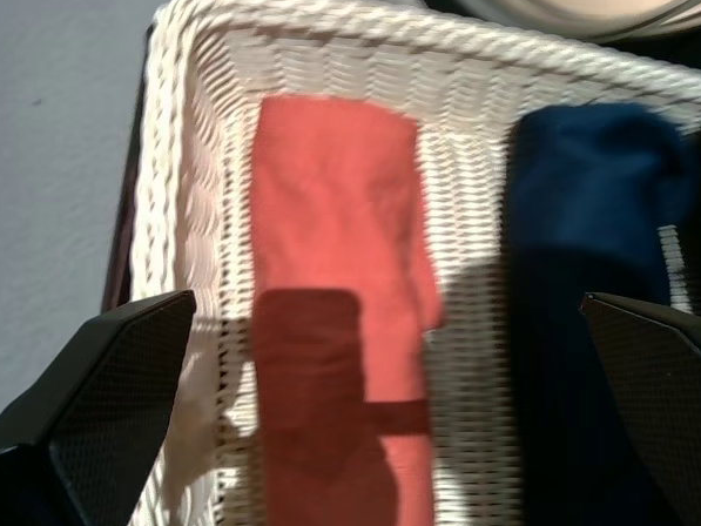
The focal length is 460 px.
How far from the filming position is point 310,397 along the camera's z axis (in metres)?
0.199

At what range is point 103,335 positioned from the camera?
0.077m

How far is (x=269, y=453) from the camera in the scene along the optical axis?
0.204 metres

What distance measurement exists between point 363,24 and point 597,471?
9.48 inches

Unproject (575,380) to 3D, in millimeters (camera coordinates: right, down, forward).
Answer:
(111, 58, 227)

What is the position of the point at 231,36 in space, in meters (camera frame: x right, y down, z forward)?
(-0.056, -0.107, 0.215)

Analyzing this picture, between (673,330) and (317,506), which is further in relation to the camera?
(317,506)

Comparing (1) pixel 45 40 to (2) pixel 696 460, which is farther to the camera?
(1) pixel 45 40

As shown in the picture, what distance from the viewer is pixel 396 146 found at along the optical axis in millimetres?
227

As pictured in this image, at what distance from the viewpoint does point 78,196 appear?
24.9cm

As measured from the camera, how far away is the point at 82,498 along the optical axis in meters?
0.064

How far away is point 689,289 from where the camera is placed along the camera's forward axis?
301mm

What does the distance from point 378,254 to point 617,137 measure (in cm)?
16.4

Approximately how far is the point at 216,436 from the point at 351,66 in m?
0.197

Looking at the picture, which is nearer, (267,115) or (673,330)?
(673,330)

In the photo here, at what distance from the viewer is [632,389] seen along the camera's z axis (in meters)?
0.093

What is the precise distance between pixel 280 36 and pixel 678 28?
0.250m

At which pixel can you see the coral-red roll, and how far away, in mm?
(336,328), 204 mm
